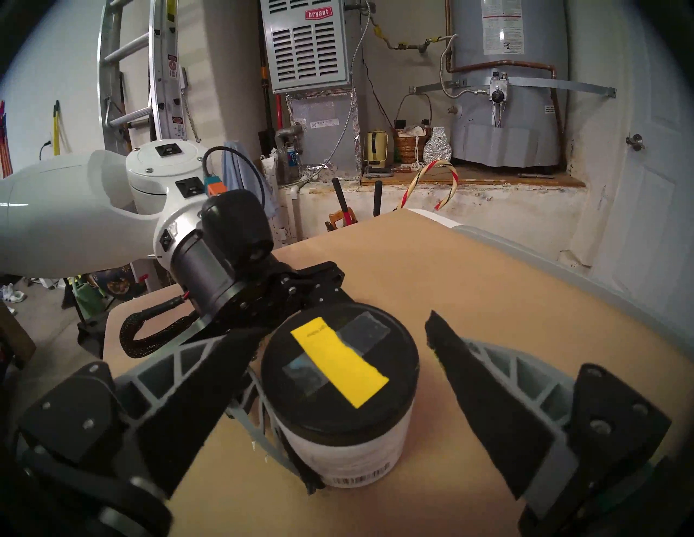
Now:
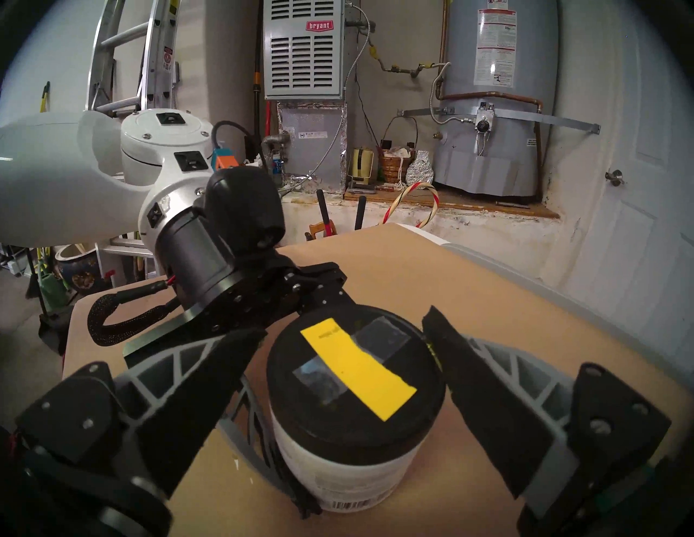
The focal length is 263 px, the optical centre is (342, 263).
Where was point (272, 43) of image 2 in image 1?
[274, 37]
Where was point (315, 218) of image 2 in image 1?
[334, 206]
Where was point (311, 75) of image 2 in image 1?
[316, 64]
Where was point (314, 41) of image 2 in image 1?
[315, 30]
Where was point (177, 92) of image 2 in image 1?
[187, 97]
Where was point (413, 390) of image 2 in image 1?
[386, 380]
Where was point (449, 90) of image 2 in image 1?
[459, 62]
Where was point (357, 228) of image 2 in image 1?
[375, 213]
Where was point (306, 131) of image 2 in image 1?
[318, 120]
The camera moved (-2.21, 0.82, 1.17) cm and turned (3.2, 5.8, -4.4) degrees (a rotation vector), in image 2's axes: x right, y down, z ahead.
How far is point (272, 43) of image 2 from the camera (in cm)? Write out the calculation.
Same point in image 1: (274, 37)
Lens distortion: too large to triangulate
Depth by eye ≈ 101.5 cm
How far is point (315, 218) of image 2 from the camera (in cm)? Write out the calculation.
Same point in image 1: (334, 206)
Lens distortion: small
Corrected for the turn = (334, 206) rotated by (-3.2, -5.8, 4.4) degrees = (311, 219)
Shift in x = 311 - 315 = -4 px, too small to triangulate
Depth by eye ≈ 129.7 cm
